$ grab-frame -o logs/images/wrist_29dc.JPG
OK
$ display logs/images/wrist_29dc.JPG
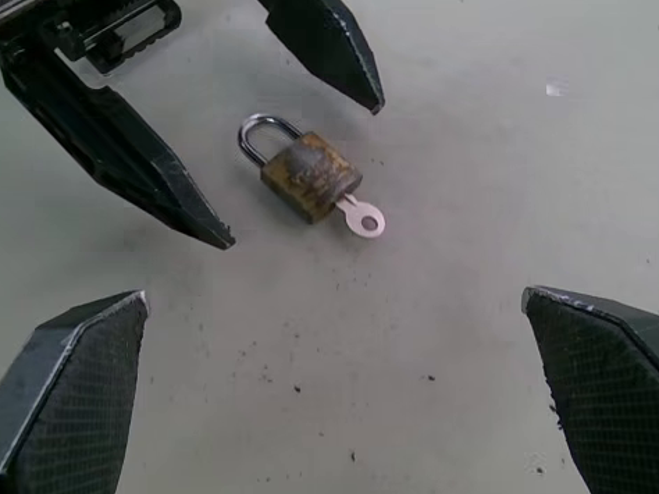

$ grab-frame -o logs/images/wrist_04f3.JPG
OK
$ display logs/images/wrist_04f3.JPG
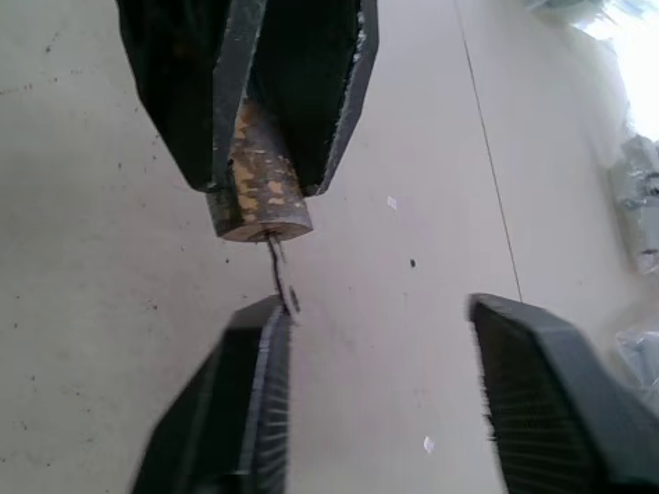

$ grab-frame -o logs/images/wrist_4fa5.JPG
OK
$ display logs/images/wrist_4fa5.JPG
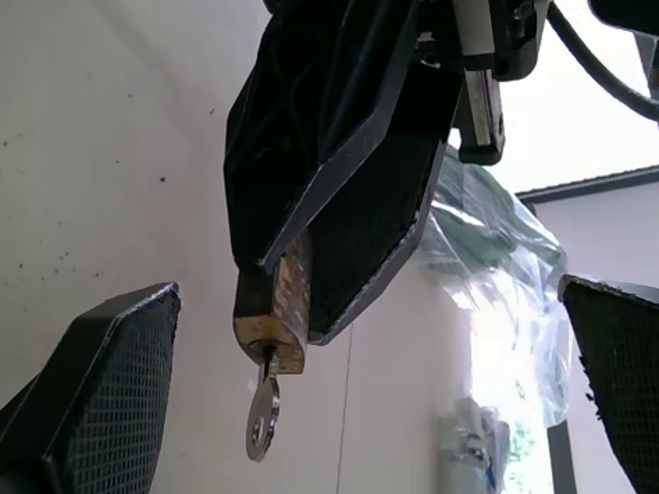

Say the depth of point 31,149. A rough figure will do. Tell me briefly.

6 inches from the camera.

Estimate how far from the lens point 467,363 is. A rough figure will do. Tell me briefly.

I'd estimate 22 inches.

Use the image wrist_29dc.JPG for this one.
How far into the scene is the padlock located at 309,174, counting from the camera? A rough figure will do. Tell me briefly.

The camera is 7 inches from the padlock located at 309,174.

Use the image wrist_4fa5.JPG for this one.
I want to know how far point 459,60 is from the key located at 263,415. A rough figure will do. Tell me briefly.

roughly 3 inches

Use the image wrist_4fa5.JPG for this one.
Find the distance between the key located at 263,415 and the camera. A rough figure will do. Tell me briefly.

Maybe 3 inches.

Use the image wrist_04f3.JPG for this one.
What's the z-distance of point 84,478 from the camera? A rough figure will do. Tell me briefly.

Point 84,478 sits about 4 inches away.

